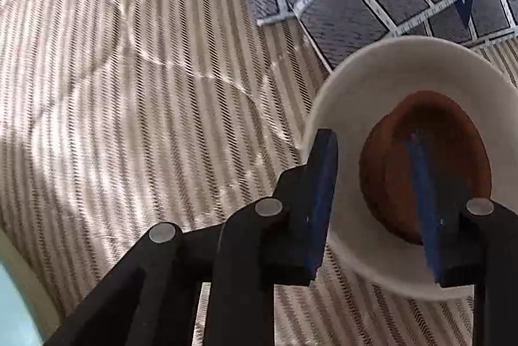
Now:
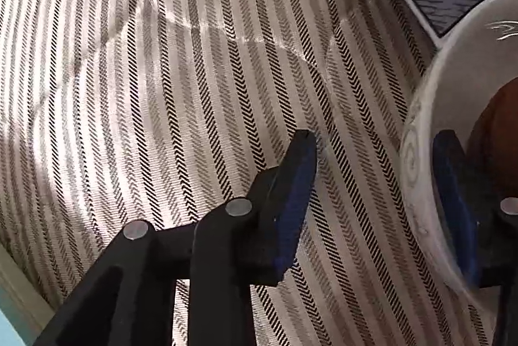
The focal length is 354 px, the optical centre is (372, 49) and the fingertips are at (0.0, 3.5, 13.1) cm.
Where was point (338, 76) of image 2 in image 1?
[268, 105]
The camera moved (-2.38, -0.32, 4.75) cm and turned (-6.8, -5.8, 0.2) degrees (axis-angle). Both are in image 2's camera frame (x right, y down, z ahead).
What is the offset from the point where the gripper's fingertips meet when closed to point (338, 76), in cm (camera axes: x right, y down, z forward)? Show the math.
Match in image 1: (268, 105)
Lens distortion: too large to triangulate
Depth ≈ 15.1 cm
Right of the camera = (x - centre x) · depth / focal length = (338 - 372) · 15.1 / 354 = -1.5 cm
Down from the camera = (y - centre y) · depth / focal length = (76 - 49) · 15.1 / 354 = 1.2 cm
From the fingertips = (right, down, depth) - fingertips = (-1.5, 1.2, 15.1) - (0.0, 3.5, 13.1) = (-1.5, -2.3, 2.0) cm
Would the fingertips close on that exact spot? no
